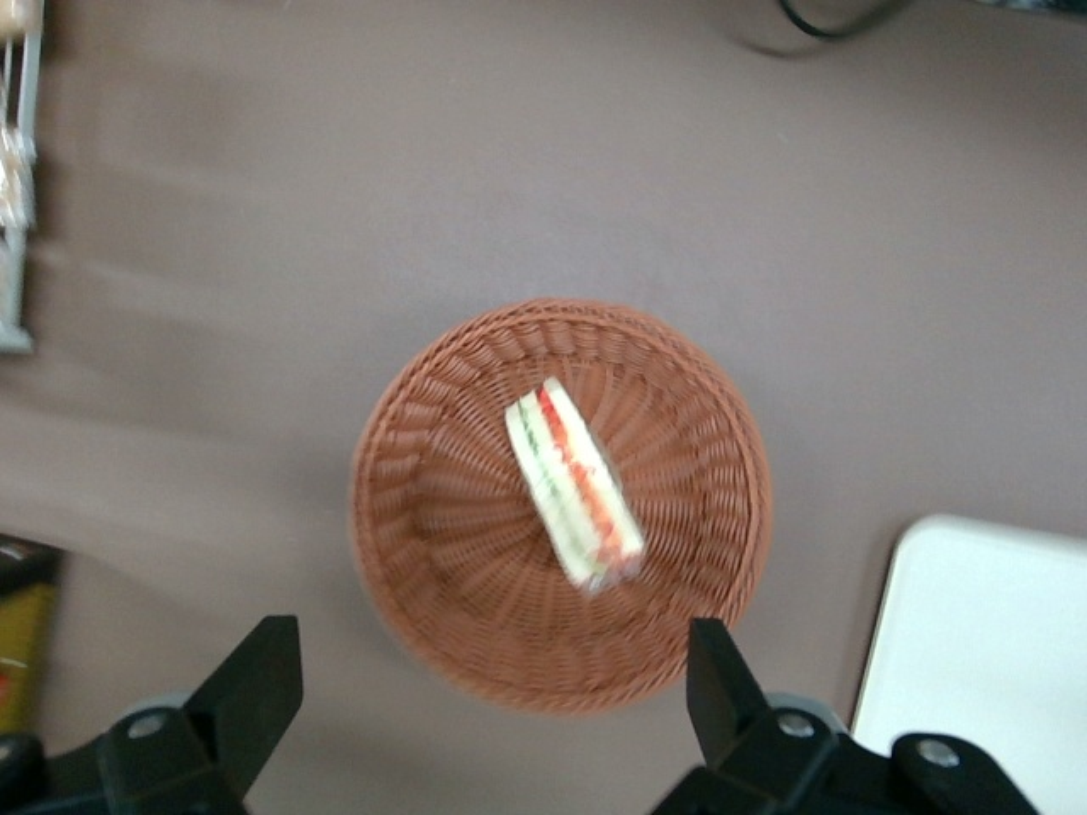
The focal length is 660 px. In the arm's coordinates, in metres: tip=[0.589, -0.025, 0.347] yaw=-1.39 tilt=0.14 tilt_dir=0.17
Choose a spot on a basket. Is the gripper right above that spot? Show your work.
Basket: at (427, 544)
Where the gripper would land: (527, 484)
Gap right in the picture ≈ -0.079 m
Gap up in the picture ≈ -0.053 m
Picture right, in the arm's axes = (cos(yaw), sin(yaw)) = (cos(-1.39), sin(-1.39)) = (0.180, -0.984)
Picture up, in the arm's axes = (-sin(yaw), cos(yaw)) = (0.984, 0.180)
Move = gap right · picture right + gap up · picture up = -0.079 · (0.180, -0.984) + (-0.053) · (0.984, 0.180) = (-0.066, 0.068) m
Target = tip + move = (0.589, -0.025) + (-0.066, 0.068) = (0.523, 0.043) m
Distance to move = √((-0.066)² + 0.068²) = 0.095 m
Lined up (within 0.02 m)? 0.095 ≥ 0.02, so no
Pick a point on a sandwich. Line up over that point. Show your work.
Sandwich: at (573, 483)
Where the gripper would land: (527, 484)
Gap right in the picture ≈ 0.029 m
Gap up in the picture ≈ 0.004 m
Picture right, in the arm's axes = (cos(yaw), sin(yaw)) = (cos(-1.39), sin(-1.39)) = (0.180, -0.984)
Picture up, in the arm's axes = (-sin(yaw), cos(yaw)) = (0.984, 0.180)
Move = gap right · picture right + gap up · picture up = 0.029 · (0.180, -0.984) + 0.004 · (0.984, 0.180) = (0.009, -0.028) m
Target = tip + move = (0.589, -0.025) + (0.009, -0.028) = (0.598, -0.053) m
Distance to move = √(0.009² + (-0.028)²) = 0.029 m
Lined up before the move (within 0.02 m)? 0.029 ≥ 0.02, so no
